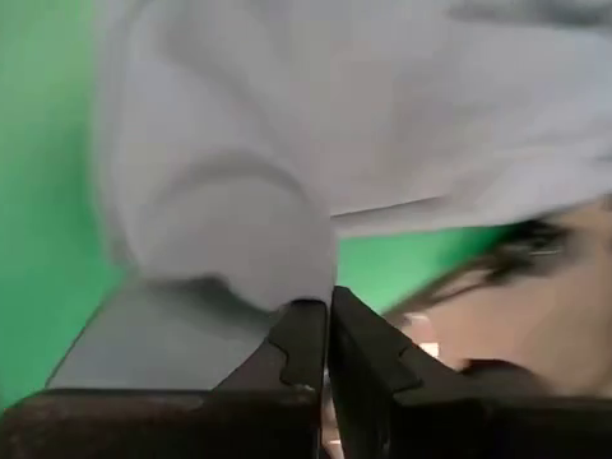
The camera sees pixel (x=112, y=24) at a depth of 226 mm.
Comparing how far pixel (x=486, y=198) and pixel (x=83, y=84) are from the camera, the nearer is pixel (x=83, y=84).
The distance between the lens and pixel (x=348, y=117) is 296 mm.
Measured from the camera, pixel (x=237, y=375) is 61 mm away.
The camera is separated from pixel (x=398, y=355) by 69 mm.
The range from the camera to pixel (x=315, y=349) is 70 mm.
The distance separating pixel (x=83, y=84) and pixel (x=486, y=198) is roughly 309 mm.
